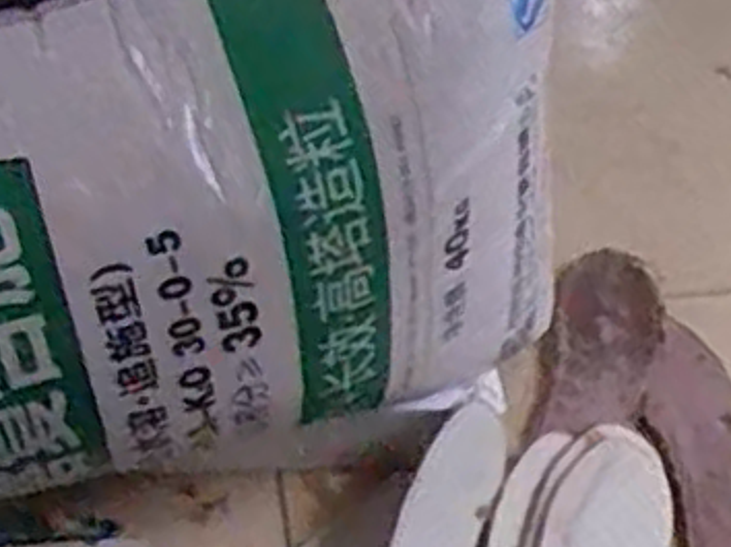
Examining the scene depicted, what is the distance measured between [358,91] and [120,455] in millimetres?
251

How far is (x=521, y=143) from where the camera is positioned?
0.713 m

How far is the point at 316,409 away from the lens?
719mm

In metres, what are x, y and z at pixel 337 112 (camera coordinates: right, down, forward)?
(-0.016, -0.086, 0.623)

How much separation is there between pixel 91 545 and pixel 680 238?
0.599 m

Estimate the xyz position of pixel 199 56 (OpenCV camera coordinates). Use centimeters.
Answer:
(-9.0, -11.7, 62.3)

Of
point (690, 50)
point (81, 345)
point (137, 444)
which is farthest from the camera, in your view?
point (690, 50)

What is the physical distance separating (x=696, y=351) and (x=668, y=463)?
13.1cm

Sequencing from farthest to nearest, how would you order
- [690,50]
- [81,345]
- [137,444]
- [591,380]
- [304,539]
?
1. [690,50]
2. [591,380]
3. [304,539]
4. [137,444]
5. [81,345]

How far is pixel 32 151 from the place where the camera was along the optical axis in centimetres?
60.6

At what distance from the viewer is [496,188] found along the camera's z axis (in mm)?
702

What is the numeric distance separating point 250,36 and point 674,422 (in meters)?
0.486

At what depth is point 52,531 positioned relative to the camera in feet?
2.647

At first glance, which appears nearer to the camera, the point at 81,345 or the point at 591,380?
the point at 81,345

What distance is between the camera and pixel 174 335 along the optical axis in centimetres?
62.7

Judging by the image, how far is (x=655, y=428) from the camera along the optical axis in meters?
0.921

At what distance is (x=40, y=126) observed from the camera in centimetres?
61.2

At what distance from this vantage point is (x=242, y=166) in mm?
611

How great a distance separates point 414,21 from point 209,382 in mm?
229

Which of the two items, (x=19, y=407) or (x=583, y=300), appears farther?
(x=583, y=300)

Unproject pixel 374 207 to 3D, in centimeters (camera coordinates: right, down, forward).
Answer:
(0.4, -3.6, 64.3)

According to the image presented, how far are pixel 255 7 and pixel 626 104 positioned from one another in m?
0.730

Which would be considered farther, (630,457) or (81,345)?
(630,457)
